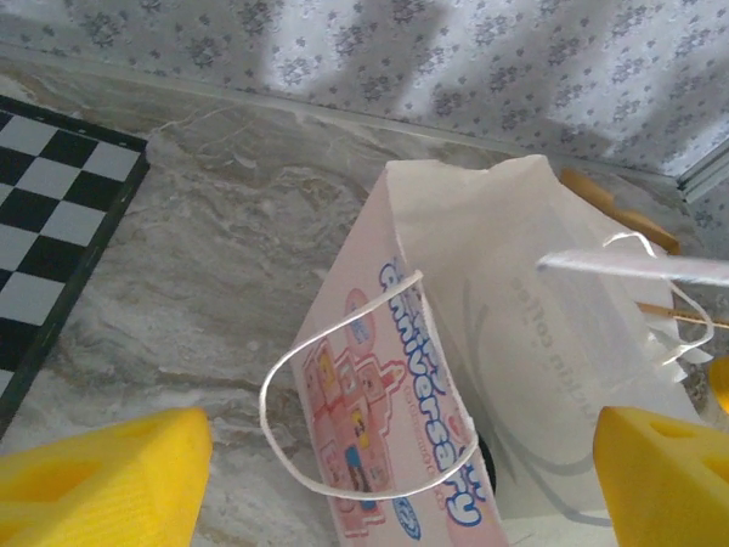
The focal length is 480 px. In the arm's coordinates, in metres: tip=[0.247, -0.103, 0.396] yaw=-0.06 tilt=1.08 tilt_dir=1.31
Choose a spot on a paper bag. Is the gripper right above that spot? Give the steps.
Paper bag: at (538, 349)
Spot straight below the gripper: (239, 543)
Offset right in the image ≈ 0.165 m
Offset up in the image ≈ 0.111 m
Image right, in the arm's axes = (cos(yaw), sin(yaw)) = (cos(-0.06), sin(-0.06)) = (0.998, -0.060)
Image up, in the arm's axes = (-sin(yaw), cos(yaw)) = (0.060, 0.998)
Move = offset right * image right + offset up * image up = 0.165 * (0.998, -0.060) + 0.111 * (0.060, 0.998) = (0.171, 0.101) m
Target = tip + move = (0.247, -0.103) + (0.171, 0.101) = (0.418, -0.002) m
Distance to move = sqrt(0.171^2 + 0.101^2) = 0.199 m
Lined up (within 0.02 m)? 0.199 >= 0.02, so no
